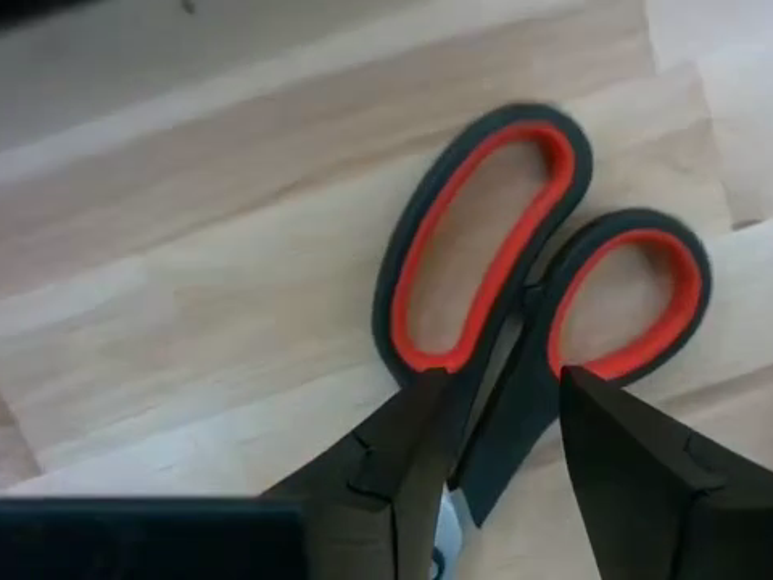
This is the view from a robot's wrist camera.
Does the hand's line of travel pass the red scissors located at <529, 256> at a distance of 10 mm or less? Return a boolean.
Answer:
false
In the direction the gripper is pointing, how far off is the red scissors located at <529, 256>?
Answer:
around 25 mm
